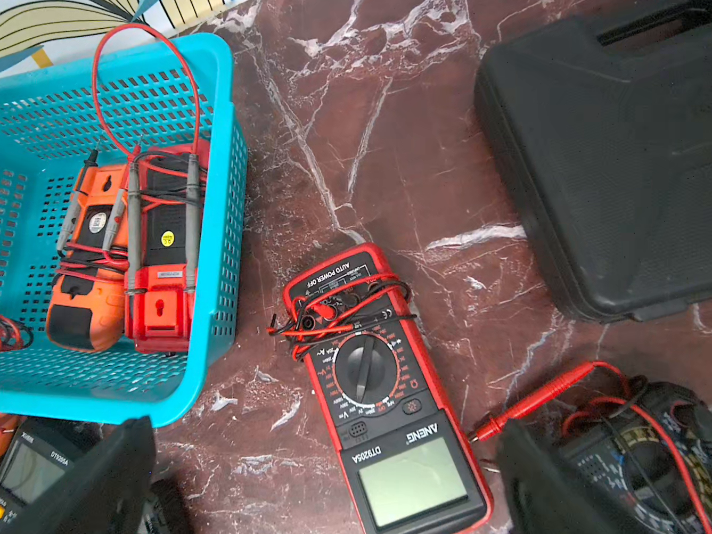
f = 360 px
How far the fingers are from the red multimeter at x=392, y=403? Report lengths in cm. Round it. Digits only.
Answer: 17
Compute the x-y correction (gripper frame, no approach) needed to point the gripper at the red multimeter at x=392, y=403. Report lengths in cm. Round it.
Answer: right by 5, down by 12
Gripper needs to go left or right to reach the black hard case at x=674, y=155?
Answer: right
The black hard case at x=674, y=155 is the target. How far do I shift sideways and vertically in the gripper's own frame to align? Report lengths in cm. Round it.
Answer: right by 21, up by 3
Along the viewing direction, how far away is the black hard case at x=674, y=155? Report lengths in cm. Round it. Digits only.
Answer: 21
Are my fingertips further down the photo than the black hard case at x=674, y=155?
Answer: yes
